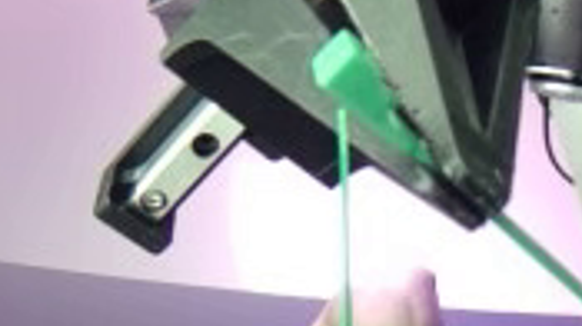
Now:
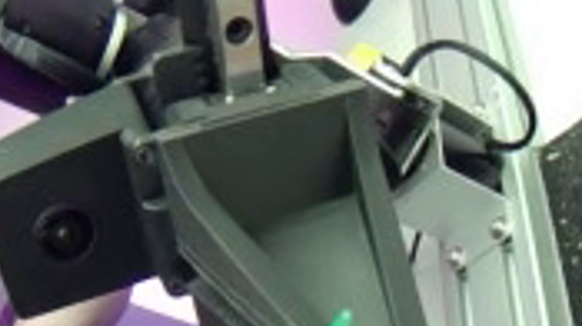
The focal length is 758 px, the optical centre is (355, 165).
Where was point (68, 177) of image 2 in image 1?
moved
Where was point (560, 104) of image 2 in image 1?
out of view
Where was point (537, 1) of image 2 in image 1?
out of view
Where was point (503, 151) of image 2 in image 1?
out of view
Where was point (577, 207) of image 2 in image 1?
out of view
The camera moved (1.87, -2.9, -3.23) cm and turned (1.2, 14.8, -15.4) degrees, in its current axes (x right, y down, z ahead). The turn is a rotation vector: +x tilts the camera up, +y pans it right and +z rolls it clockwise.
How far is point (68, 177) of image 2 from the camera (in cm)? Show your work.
Match in image 1: it moved, so can't triangulate
Estimated depth ≈ 18.5 cm
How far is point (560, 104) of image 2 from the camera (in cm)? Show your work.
Match in image 1: out of view, so can't triangulate
Estimated depth ≈ 51.0 cm
